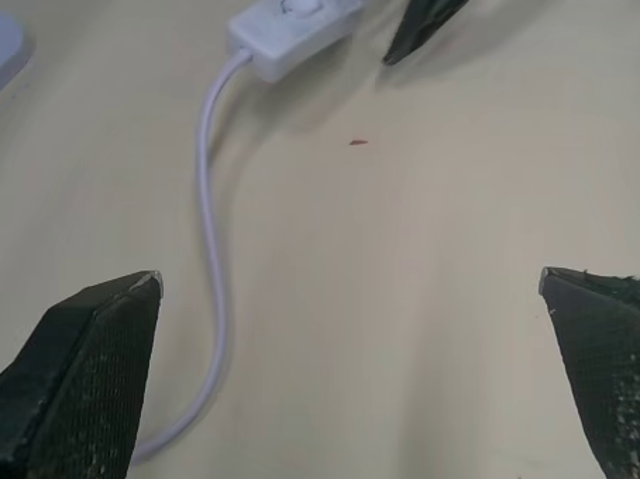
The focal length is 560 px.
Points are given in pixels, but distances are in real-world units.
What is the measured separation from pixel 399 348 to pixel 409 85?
11.8 centimetres

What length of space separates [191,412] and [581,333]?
0.12 m

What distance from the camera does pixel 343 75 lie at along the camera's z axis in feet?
0.81

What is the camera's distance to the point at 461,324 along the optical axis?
0.603 feet

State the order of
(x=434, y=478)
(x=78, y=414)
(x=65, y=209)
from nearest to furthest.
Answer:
(x=78, y=414), (x=434, y=478), (x=65, y=209)

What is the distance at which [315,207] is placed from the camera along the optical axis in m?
0.21

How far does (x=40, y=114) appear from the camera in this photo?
9.72 inches

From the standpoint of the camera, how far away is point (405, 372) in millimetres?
176

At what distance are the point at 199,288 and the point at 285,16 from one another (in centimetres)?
11.5

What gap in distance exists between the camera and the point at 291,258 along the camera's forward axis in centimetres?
20.0

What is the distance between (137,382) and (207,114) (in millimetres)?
157

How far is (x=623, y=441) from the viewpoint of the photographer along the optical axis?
0.254 feet

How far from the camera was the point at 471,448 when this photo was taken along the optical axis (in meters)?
0.16

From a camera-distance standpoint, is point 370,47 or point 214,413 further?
point 370,47

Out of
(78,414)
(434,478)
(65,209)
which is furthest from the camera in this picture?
(65,209)

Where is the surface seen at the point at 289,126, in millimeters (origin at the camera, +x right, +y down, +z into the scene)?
(-13, -48, 234)

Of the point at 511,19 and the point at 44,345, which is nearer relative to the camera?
the point at 44,345

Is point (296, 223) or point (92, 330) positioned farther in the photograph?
point (296, 223)

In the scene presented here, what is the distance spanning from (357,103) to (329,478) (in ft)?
0.49

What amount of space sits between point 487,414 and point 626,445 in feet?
0.31

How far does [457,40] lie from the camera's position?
24.9 centimetres

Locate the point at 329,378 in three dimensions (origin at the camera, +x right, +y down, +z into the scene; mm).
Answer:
(3, 44, 176)

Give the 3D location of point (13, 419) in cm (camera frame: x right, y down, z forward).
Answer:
(-3.4, 2.0, 6.0)
